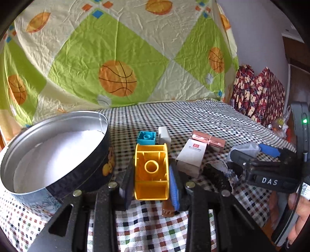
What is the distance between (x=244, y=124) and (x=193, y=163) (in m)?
0.383

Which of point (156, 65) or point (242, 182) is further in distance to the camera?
point (156, 65)

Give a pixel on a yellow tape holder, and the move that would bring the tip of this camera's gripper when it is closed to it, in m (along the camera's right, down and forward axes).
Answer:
(151, 172), offset (0.000, 0.003, -0.024)

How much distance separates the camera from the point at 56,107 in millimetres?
390

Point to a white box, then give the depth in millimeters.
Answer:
(191, 155), 191 millimeters

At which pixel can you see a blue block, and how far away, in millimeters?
(146, 138), 224 millimeters

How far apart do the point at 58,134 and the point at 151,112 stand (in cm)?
34.0

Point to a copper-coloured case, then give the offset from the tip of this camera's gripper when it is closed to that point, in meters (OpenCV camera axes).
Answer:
[209, 140], offset (0.117, -0.018, 0.087)

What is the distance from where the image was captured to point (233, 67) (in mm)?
606

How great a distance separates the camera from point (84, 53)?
324 mm

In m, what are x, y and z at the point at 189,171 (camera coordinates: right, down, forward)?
(0.061, 0.062, 0.176)

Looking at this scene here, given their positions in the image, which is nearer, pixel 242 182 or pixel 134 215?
pixel 134 215

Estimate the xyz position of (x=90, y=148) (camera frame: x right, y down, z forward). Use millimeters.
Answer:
(-135, 34, 235)

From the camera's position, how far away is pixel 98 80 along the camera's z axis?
0.406 m

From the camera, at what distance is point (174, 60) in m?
0.465

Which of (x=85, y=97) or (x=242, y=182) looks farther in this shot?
(x=85, y=97)

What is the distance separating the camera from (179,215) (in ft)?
0.396

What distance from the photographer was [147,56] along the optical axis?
420 millimetres

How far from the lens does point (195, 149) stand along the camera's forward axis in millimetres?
207

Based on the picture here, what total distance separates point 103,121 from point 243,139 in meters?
0.390

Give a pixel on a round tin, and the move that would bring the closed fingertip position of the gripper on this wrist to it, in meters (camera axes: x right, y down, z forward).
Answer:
(58, 153), offset (-0.217, 0.014, 0.079)

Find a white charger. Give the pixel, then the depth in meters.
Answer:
(164, 137), 0.224 meters

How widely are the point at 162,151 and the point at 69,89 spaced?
480 millimetres
